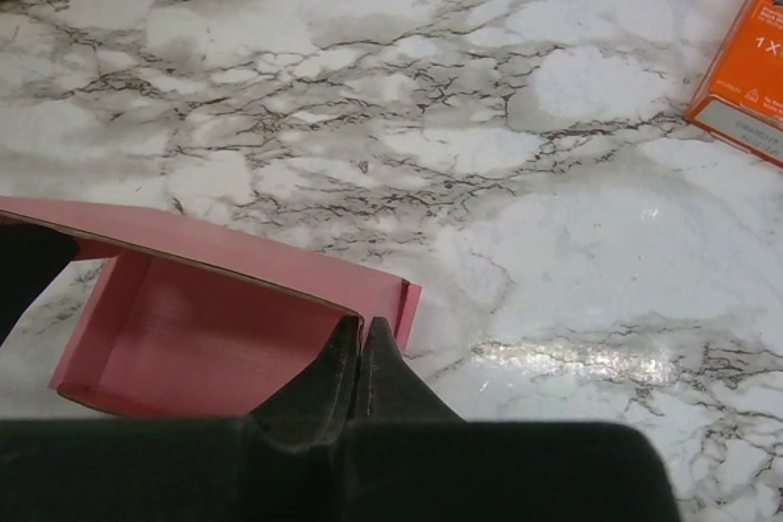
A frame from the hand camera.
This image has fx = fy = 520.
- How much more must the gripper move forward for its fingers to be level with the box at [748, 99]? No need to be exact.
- 5 inches.
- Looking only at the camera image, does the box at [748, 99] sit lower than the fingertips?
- No.
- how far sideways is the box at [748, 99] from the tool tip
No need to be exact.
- 6 inches right, roughly.
